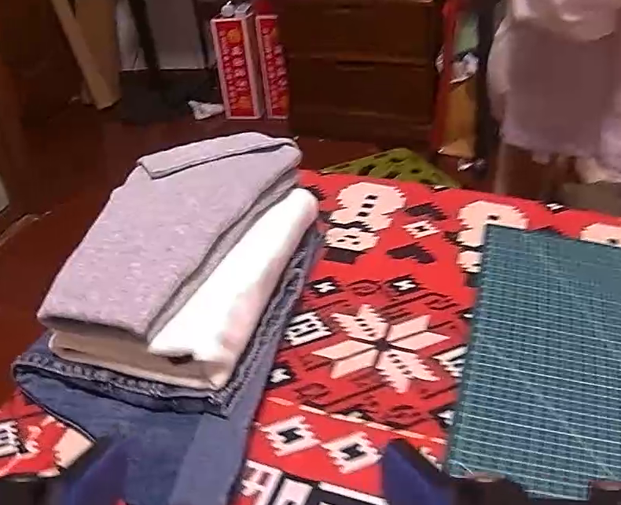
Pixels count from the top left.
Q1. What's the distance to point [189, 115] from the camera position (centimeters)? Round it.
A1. 220 cm.

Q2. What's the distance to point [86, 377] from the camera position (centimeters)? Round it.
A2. 45 cm.

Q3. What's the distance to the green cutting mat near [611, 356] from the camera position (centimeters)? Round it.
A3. 44 cm.

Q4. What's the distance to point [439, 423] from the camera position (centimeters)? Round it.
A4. 41 cm.

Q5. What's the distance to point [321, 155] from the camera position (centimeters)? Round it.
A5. 181 cm.

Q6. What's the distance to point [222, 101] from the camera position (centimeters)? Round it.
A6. 218 cm.

